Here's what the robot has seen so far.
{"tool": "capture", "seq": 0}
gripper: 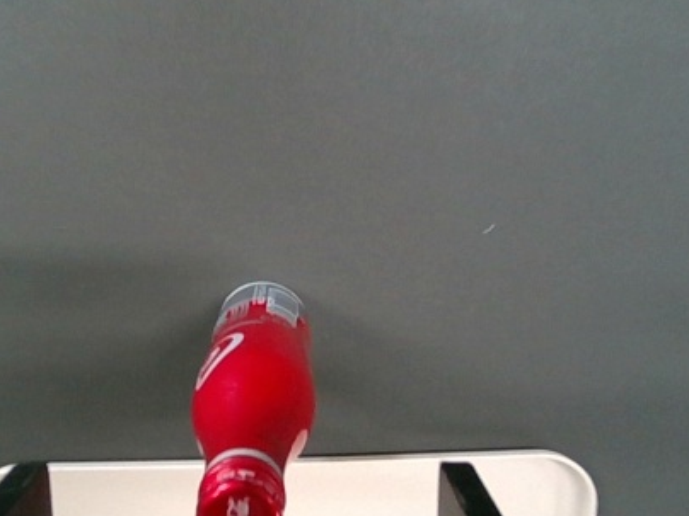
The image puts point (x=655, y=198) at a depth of 37.6 centimeters.
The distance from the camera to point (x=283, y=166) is 35.1 centimeters.
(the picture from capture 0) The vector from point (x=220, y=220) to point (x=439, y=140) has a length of 12.5 centimeters.
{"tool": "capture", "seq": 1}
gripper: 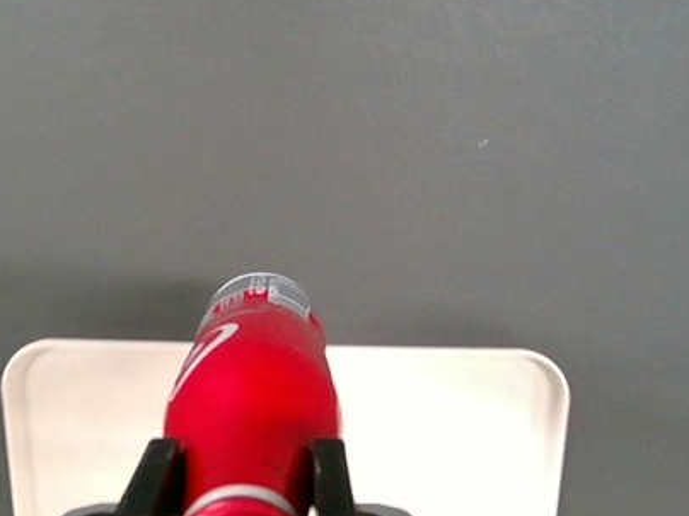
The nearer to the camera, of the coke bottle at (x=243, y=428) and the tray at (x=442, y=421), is the coke bottle.
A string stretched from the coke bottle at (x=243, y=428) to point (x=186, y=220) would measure 28.9 centimeters.
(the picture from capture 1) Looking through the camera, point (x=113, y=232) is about 41.5 centimeters away.
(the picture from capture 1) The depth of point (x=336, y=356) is 44.6 centimeters.
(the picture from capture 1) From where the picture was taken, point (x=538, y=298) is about 44.9 centimeters away.
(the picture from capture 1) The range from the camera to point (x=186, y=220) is 41.8 centimeters.
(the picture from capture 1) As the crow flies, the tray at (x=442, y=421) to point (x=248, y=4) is 30.2 centimeters.
